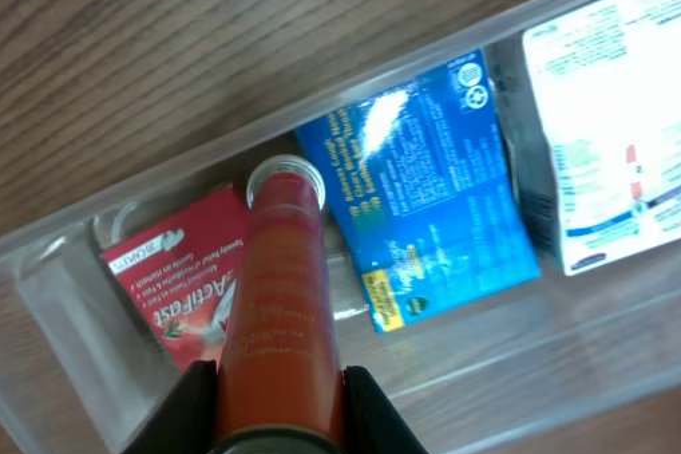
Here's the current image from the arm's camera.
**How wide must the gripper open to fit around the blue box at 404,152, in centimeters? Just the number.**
7.2

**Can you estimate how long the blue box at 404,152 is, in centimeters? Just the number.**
10.1

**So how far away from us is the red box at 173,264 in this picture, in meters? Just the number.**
0.208

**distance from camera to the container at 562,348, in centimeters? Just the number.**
25.2

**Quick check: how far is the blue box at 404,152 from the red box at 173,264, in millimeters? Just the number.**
117

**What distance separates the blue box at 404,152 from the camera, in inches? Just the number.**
7.0

